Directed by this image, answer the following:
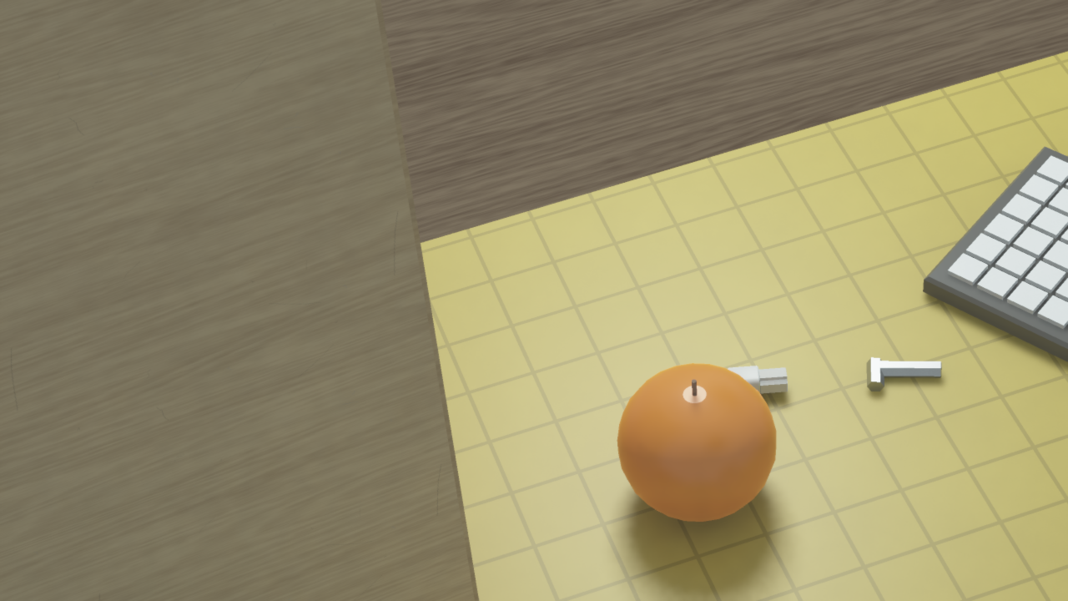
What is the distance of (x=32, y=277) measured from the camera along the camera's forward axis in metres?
0.926

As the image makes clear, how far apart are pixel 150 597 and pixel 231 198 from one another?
9.12 inches

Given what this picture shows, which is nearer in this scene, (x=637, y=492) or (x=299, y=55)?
(x=299, y=55)

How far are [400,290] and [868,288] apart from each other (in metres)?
0.413

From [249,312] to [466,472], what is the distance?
1.035ft

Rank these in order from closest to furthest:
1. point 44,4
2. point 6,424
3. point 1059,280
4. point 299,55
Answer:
point 44,4 → point 299,55 → point 6,424 → point 1059,280

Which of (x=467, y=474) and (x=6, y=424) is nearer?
(x=6, y=424)

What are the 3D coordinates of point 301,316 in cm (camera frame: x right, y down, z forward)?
(-9.7, 0.7, 99.9)

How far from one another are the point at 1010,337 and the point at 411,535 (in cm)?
38.0

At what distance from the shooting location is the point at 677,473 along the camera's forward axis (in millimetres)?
1194

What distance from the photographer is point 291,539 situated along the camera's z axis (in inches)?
43.07

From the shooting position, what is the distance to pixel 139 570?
1066mm

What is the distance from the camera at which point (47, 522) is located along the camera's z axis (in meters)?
1.021

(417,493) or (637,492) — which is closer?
(417,493)

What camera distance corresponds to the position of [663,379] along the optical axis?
1217 millimetres

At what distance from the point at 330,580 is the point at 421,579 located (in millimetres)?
50

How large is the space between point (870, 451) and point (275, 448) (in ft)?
1.195

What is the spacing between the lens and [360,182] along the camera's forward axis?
962 mm

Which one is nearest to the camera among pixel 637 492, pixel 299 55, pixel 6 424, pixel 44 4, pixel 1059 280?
pixel 44 4

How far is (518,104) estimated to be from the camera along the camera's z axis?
2.764 m

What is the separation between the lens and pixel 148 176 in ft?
3.002

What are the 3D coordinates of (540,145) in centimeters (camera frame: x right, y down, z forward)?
(0.7, -17.6, 271.4)

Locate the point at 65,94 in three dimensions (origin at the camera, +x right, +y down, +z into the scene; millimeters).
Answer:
(-171, -75, 873)
